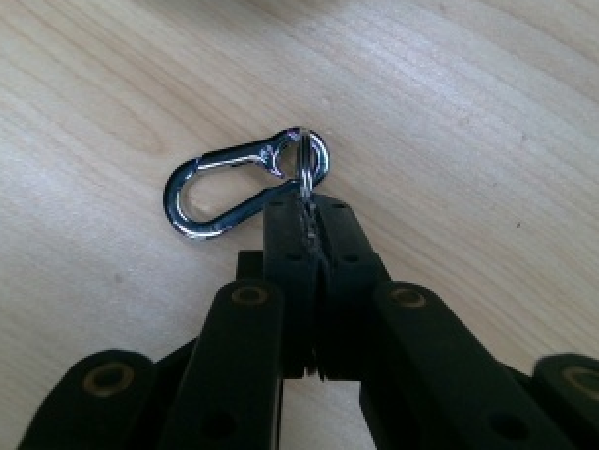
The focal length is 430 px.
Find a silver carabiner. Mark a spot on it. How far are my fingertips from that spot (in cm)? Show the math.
Where the fingertips would meet: pixel (302, 238), depth ≈ 11.2 cm
Silver carabiner: pixel (258, 152), depth ≈ 12.4 cm
Ahead = object depth - fingertip depth = 12.4 - 11.2 = 1.2 cm
Right of the fingertips ≈ -1.2 cm
Down from the fingertips ≈ -2.4 cm
Distance = sqrt(ahead^2 + right^2 + down^2) = sqrt(1.2^2 + (-1.2)^2 + (-2.4)^2) = 2.9 cm
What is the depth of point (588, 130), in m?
0.130
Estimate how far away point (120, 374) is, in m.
0.059
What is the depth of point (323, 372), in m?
0.085
